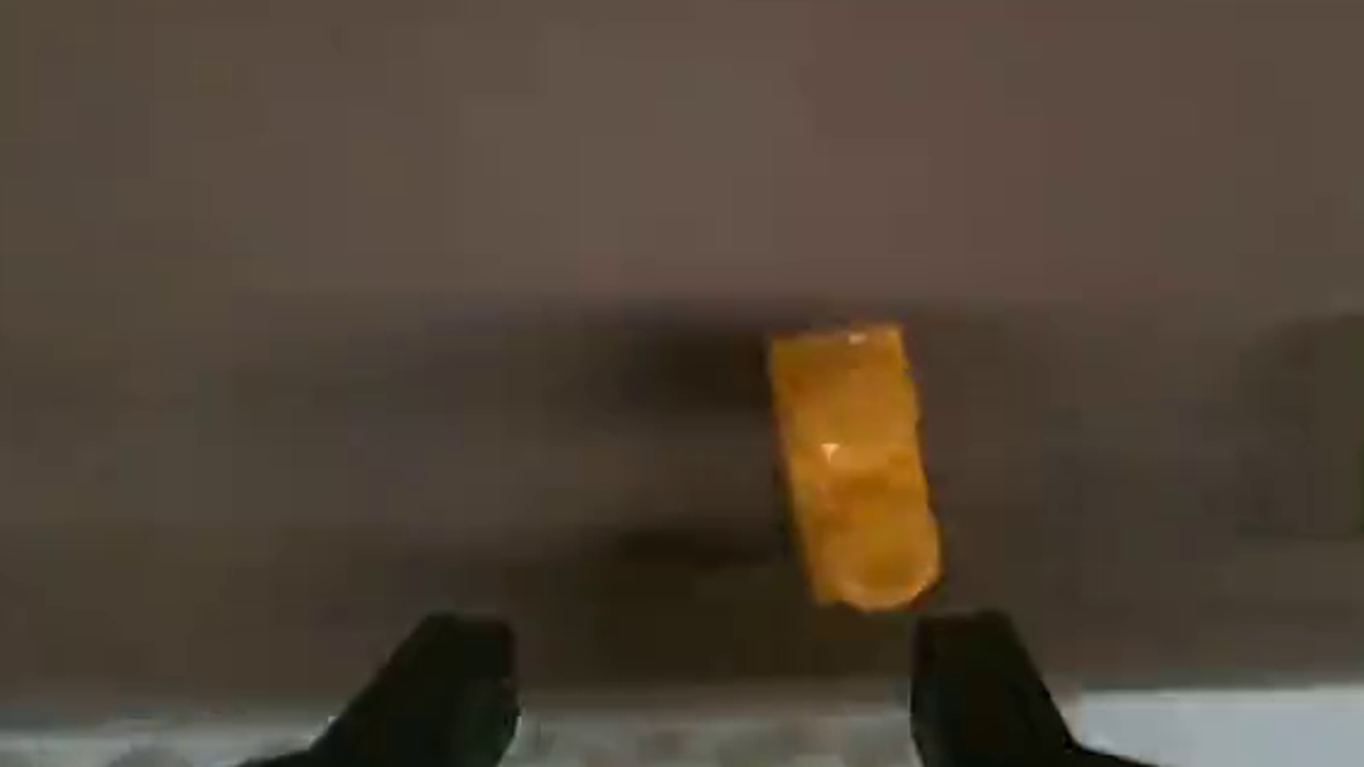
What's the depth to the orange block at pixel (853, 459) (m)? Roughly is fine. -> 0.20 meters.
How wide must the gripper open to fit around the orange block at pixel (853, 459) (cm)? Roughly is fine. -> 3 centimeters.
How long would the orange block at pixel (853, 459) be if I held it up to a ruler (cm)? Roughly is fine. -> 6 centimeters.
